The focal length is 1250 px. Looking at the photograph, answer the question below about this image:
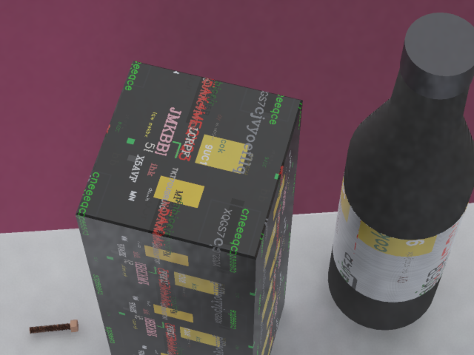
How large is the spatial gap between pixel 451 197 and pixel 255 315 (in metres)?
0.106

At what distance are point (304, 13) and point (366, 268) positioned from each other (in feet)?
3.975

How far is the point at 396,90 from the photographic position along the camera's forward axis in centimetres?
51.3

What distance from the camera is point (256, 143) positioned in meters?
0.486

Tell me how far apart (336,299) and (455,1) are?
1.200 meters

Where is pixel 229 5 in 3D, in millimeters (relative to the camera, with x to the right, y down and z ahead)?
(-10, -249, 1800)

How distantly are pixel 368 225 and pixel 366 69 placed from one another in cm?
118.9

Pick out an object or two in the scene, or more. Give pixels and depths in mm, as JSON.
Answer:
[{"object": "bottle", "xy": [406, 182], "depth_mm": 541}]

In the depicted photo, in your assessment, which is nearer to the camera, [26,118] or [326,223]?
[326,223]

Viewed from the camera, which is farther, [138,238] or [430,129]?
[430,129]

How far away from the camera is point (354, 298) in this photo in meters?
0.654

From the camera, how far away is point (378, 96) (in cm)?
172.7

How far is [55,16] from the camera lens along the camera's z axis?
179.1cm

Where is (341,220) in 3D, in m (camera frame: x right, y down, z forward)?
(0.051, 0.021, 0.609)

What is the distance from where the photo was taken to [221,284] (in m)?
0.493

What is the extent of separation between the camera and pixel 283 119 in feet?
1.610

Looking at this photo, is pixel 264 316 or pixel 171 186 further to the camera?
pixel 264 316

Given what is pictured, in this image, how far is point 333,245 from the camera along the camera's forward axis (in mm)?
649
